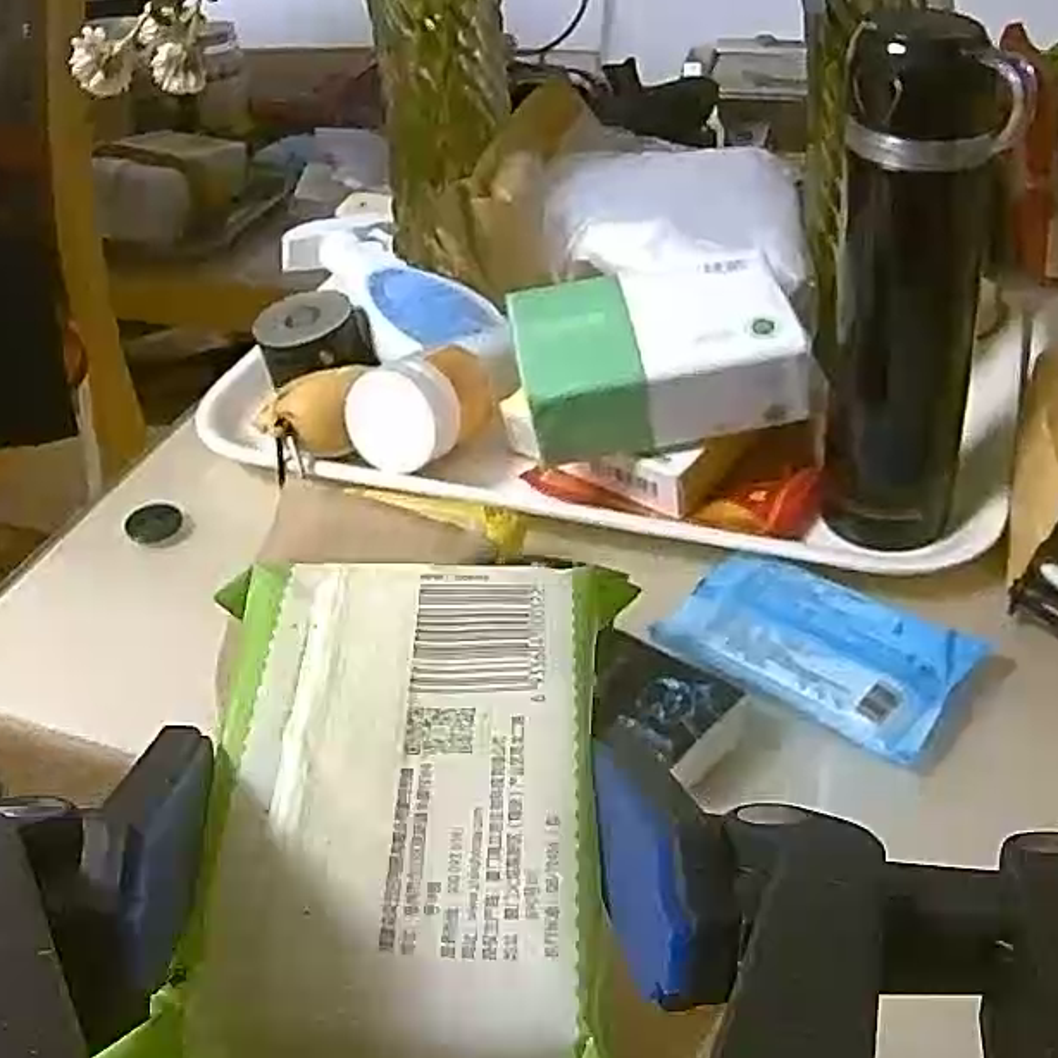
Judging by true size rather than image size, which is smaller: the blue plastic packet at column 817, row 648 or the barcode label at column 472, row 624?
The barcode label

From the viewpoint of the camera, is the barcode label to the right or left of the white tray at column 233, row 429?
Right

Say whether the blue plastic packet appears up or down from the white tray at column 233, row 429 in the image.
Down

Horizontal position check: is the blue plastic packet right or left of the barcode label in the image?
Right

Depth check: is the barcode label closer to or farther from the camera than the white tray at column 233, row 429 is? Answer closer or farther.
Closer

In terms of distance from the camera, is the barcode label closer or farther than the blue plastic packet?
Closer

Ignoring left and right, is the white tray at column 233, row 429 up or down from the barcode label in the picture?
Up

